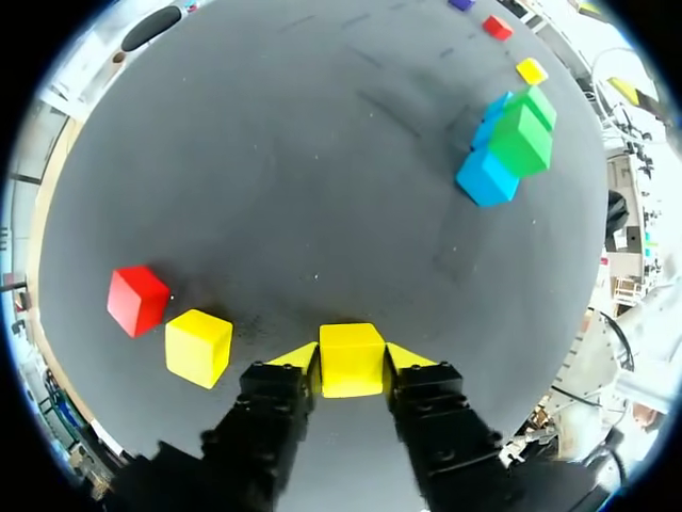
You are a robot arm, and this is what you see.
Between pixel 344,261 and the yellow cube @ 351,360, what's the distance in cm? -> 5.3 cm
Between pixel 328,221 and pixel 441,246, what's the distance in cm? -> 7.1 cm
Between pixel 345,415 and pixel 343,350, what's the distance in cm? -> 7.3 cm
